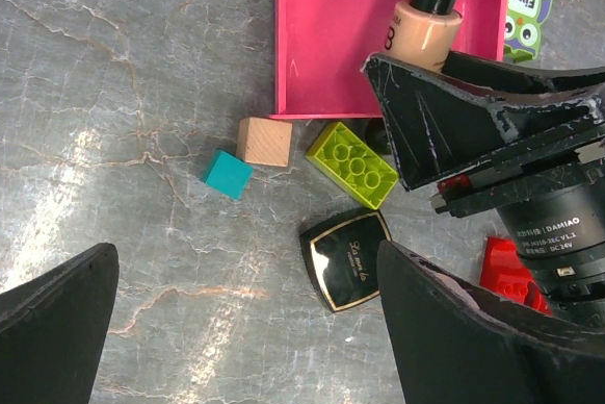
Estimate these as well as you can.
Relative to the TCP, is the wooden cube at (264, 133) off to the right? Yes or no?
yes

From the wrist camera, does the teal cube at (227, 175) show up left or right of the gripper?
left

How deep is the teal cube at (227, 175) relative to the fingertips, in the gripper's pointing direction (centimetres)? Number only.
11.9

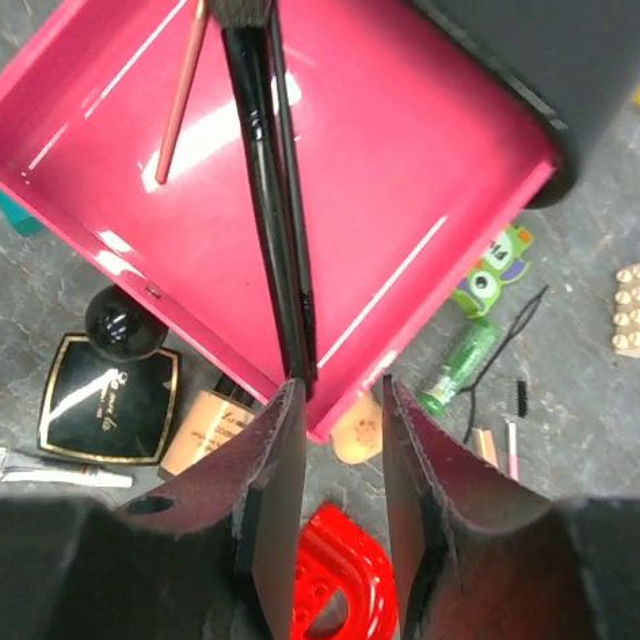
Relative to the TCP, is the pink tray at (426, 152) off to the right? Yes or no?
yes

How deep is the pink tray relative to the fingertips, in the gripper's pointing direction (centimetres)? Number only.
13.5

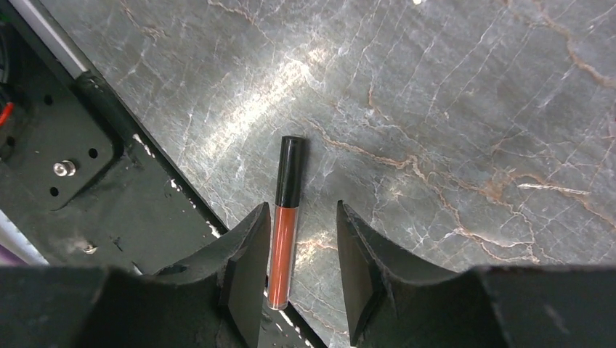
How deep is the black cap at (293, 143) relative to the fingertips, in the gripper's pointing direction (centimetres)? Number only.
3.7

